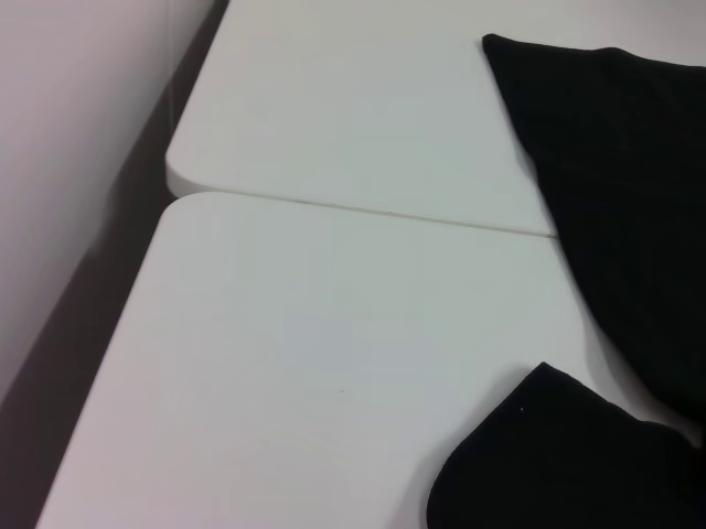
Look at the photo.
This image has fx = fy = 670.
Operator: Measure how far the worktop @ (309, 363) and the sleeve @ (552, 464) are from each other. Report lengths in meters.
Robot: 0.11 meters.
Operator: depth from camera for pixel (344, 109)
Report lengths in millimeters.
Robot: 470 millimeters.
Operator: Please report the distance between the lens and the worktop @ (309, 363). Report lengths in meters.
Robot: 0.30 meters.
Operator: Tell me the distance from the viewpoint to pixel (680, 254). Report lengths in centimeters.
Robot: 40 centimeters.
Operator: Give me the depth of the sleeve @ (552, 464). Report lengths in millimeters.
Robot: 276 millimeters.
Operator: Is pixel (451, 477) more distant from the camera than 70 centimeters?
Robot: No.
